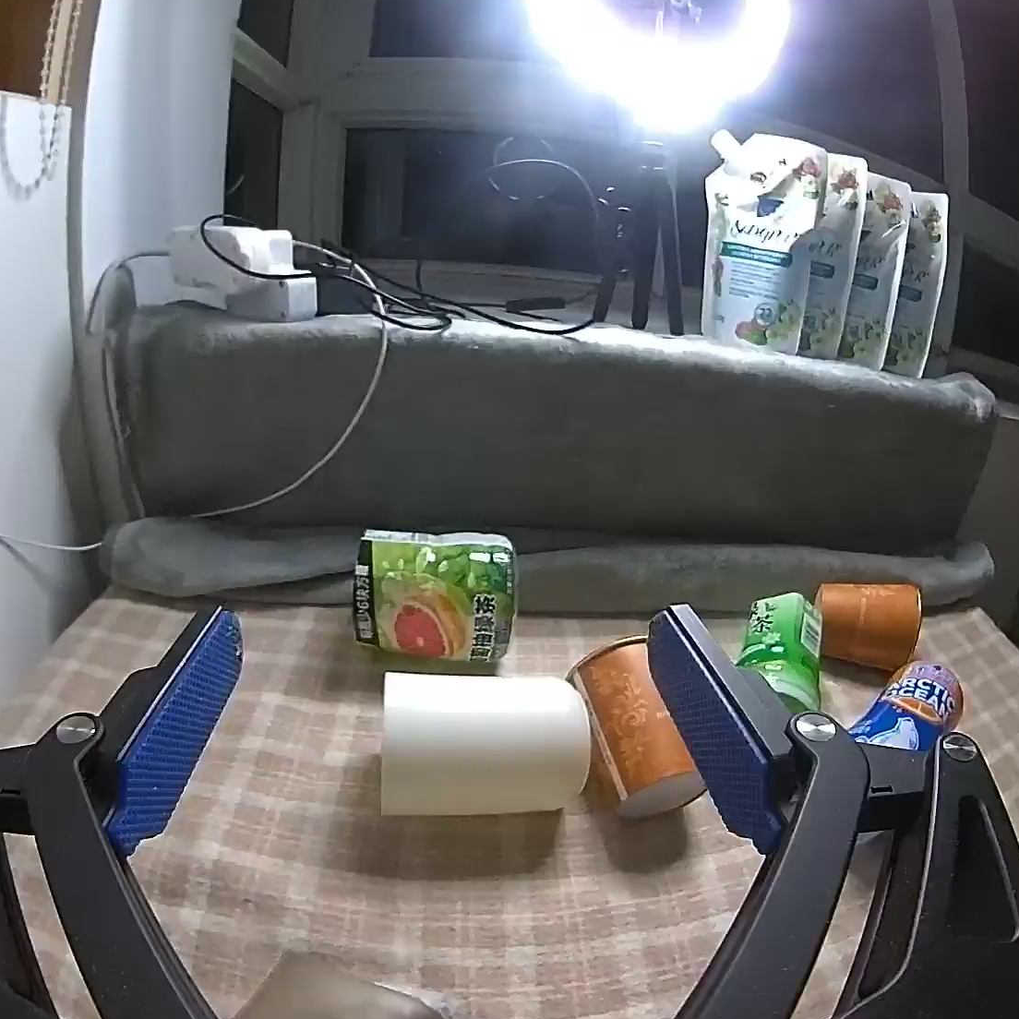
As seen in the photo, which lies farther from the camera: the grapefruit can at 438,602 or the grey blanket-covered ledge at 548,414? The farther one is the grey blanket-covered ledge.
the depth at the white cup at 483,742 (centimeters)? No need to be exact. I'd estimate 23 cm.
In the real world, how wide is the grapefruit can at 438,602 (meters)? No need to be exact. That'd be about 0.10 m.
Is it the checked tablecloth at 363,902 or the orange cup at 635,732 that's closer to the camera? The checked tablecloth is closer to the camera.
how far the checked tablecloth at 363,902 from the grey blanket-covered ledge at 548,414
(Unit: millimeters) Roughly 334 mm in a straight line.
